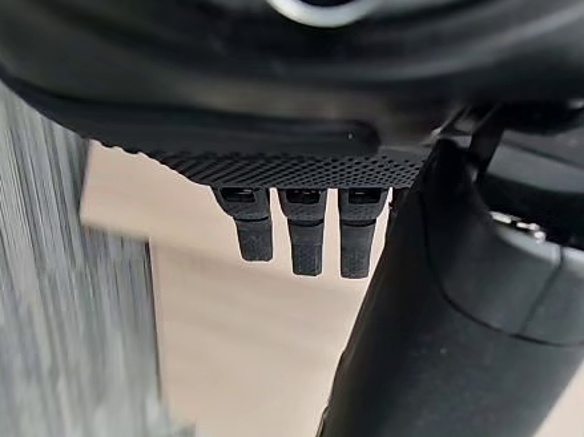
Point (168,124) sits 2.7 inches from the camera.
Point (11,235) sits 27.3 inches from the camera.
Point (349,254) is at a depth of 6.7 inches.
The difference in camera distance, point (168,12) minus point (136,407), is -34.0 inches.
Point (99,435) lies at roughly 33.7 inches from the camera.
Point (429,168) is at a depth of 2.5 inches.
